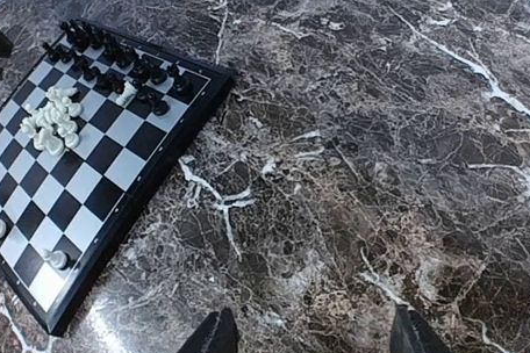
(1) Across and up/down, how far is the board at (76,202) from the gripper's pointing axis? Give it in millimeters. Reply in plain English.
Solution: It's 210 mm to the left and 104 mm down in the gripper's frame.
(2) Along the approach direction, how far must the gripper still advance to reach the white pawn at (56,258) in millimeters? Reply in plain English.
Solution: About 139 mm, forward only.
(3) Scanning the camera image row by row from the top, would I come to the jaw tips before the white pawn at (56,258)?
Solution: No.
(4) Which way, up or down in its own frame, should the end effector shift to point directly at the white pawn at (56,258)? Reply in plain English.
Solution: It's down in the gripper's frame.
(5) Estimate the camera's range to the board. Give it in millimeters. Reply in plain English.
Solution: That's 307 mm.
